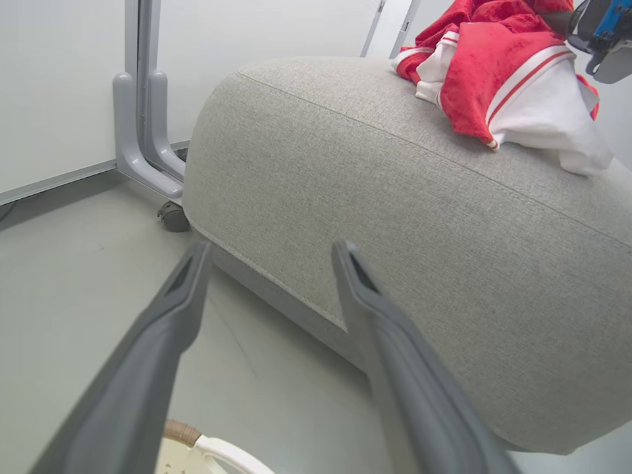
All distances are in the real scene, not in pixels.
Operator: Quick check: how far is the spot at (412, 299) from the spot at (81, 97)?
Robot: approx. 0.575 meters
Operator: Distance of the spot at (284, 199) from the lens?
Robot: approx. 0.356 meters
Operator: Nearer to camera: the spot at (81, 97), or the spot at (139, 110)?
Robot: the spot at (81, 97)
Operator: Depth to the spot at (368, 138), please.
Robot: approx. 0.311 meters
